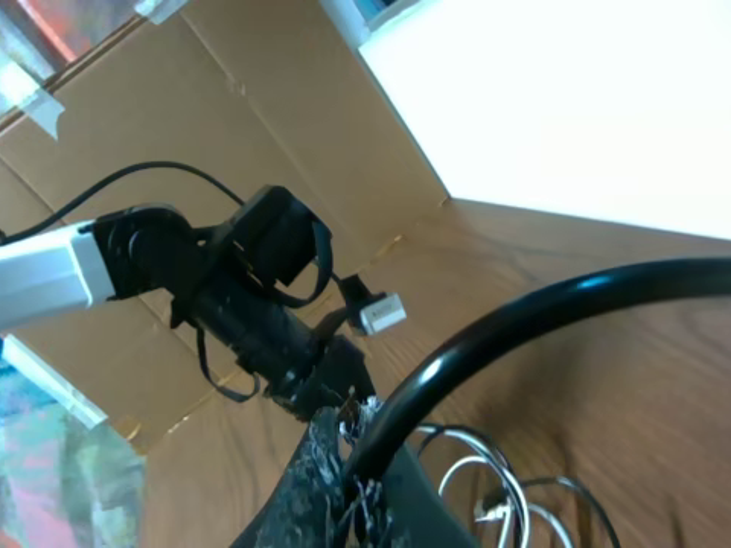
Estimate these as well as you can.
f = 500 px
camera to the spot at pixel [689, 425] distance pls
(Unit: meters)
Close to 0.399 m.
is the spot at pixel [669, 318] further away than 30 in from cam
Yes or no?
no
